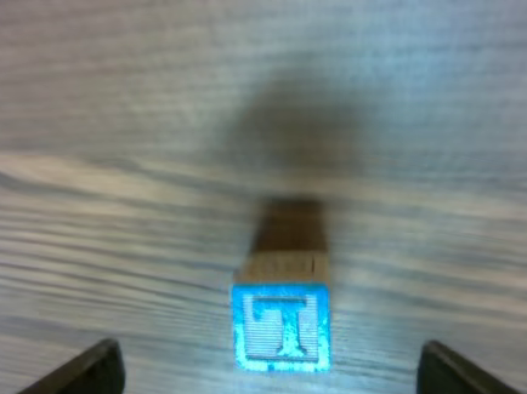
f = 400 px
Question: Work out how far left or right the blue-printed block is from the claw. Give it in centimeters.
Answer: Right: 0.4 cm.

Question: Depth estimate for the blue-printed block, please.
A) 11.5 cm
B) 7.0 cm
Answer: A

